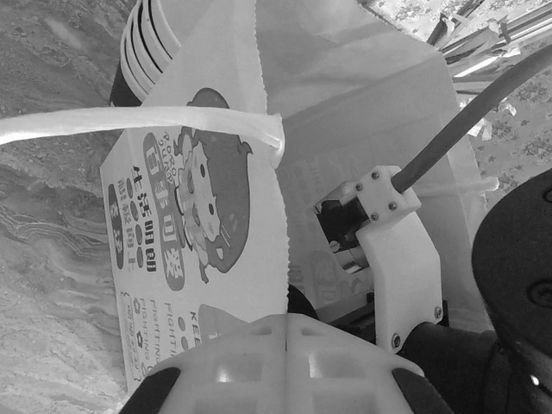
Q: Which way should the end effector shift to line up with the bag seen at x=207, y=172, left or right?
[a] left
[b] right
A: a
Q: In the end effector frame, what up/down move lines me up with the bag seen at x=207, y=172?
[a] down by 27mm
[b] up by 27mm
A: b
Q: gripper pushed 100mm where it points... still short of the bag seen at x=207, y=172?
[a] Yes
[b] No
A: b
